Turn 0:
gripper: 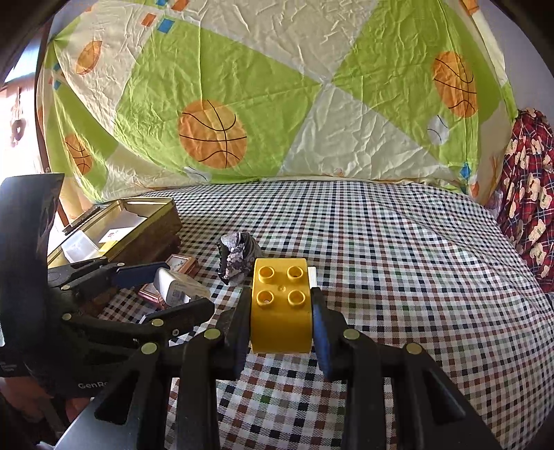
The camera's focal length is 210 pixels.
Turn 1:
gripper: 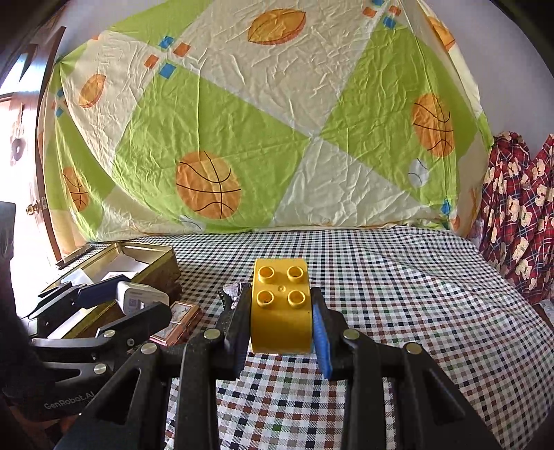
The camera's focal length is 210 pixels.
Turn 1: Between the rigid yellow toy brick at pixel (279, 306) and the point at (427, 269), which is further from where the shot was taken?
the point at (427, 269)

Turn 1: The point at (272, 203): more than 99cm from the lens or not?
no

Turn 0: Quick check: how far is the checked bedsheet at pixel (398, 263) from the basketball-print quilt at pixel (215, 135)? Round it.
about 40cm

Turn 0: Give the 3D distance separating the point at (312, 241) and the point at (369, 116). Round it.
about 28cm

